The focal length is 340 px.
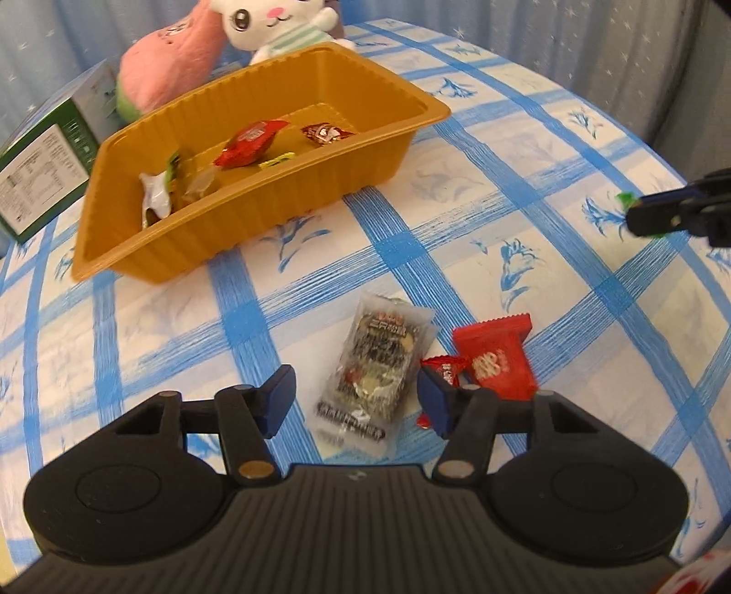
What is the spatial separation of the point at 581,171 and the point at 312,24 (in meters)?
0.33

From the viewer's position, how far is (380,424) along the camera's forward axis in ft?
0.51

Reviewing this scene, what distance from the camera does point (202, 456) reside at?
0.17 meters

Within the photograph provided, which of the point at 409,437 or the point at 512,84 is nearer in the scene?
the point at 409,437

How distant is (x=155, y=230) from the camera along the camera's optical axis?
0.17 metres

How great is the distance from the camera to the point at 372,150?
0.693 ft

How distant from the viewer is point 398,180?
0.864ft

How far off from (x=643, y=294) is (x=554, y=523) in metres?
0.23

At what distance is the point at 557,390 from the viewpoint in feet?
0.55

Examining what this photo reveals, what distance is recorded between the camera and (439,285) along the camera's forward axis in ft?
0.69

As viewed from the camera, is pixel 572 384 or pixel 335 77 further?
pixel 335 77

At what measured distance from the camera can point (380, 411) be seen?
0.513 feet

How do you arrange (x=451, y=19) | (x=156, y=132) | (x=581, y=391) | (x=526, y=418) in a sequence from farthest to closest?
(x=451, y=19) > (x=156, y=132) > (x=581, y=391) > (x=526, y=418)

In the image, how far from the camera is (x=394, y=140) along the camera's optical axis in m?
0.21

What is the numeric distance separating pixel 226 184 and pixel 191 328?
135 mm

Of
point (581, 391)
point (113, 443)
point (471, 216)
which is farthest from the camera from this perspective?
point (471, 216)

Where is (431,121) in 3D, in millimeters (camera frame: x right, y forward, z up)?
(47, 194, 106)

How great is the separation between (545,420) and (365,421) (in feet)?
0.32

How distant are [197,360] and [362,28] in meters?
0.63

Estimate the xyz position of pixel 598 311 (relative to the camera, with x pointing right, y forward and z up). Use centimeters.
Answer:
(16.2, 18.7, -1.5)

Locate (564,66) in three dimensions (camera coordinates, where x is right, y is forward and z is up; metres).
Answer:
(0.587, 0.676, 0.631)

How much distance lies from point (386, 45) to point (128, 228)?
0.45m
